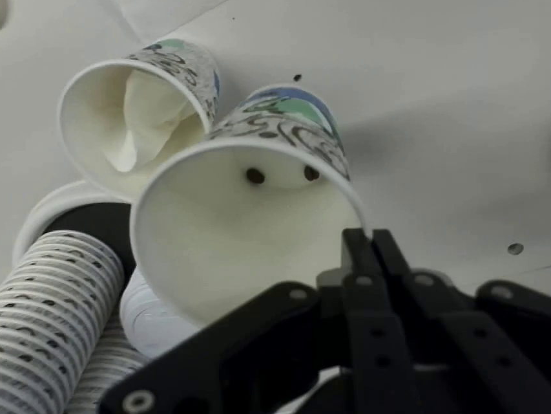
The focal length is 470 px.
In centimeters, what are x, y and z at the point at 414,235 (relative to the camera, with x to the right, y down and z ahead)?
(13.0, 2.6, 44.1)

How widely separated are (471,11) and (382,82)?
7.7 centimetres

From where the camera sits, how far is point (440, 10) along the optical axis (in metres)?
0.329

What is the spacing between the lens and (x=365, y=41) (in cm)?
34.4

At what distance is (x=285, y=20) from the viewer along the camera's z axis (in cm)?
34.0

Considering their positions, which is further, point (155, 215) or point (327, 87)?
point (327, 87)

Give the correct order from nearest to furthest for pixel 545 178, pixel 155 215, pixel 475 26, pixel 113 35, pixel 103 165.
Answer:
pixel 155 215 < pixel 103 165 < pixel 475 26 < pixel 113 35 < pixel 545 178

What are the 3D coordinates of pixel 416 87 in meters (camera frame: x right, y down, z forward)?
(0.109, -0.092, 0.361)

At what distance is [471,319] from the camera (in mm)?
102

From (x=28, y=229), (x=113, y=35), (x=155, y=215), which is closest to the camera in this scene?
(x=155, y=215)

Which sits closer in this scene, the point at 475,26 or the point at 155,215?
the point at 155,215

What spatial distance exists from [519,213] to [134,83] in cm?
34.1

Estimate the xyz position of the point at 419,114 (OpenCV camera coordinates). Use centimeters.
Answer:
(11.4, -7.4, 37.3)

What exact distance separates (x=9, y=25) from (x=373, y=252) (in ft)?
1.127

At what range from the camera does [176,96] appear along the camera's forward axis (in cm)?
30.3

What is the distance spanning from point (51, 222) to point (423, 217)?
0.336 m

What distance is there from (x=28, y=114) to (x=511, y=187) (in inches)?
16.27

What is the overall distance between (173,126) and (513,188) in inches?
11.43

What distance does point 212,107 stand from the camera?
0.303 metres

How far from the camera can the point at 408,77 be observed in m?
0.358

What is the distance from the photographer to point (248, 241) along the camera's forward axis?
0.227 m

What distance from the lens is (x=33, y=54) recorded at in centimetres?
36.6
